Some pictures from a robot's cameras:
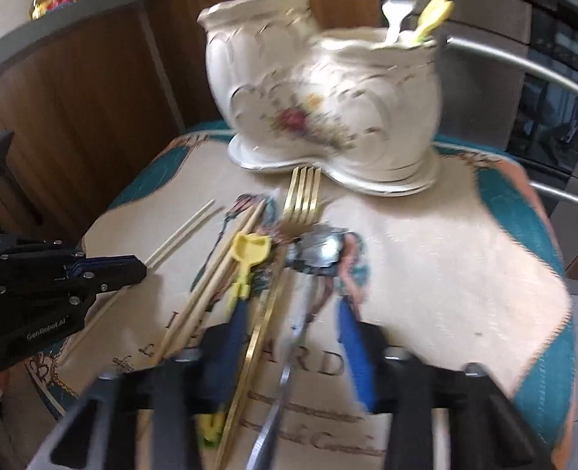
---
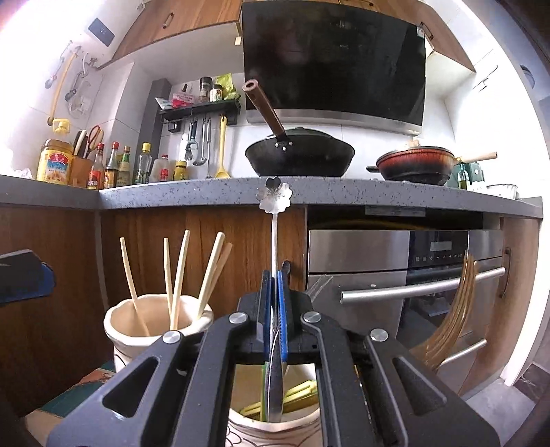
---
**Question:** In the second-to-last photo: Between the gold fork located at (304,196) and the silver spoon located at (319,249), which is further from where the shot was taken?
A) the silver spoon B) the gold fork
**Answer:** B

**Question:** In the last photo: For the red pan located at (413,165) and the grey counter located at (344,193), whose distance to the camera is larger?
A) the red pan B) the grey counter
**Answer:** A

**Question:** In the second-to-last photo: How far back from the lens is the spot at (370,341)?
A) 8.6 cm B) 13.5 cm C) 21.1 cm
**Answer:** A

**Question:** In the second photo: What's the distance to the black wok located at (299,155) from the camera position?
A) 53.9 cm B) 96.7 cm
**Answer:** A

